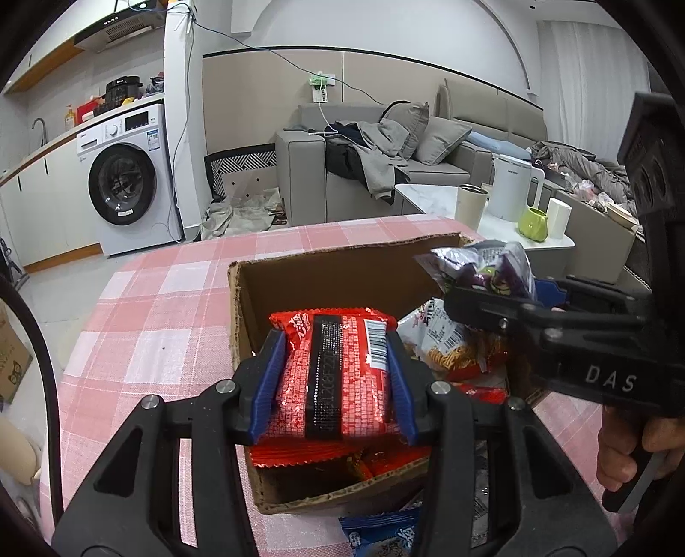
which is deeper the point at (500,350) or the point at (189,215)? point at (189,215)
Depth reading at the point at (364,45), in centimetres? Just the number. 208
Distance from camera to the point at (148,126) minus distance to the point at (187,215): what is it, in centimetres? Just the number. -49
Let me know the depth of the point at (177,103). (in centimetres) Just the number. 136
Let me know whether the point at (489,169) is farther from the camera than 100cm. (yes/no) yes
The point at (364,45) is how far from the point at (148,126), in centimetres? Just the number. 229
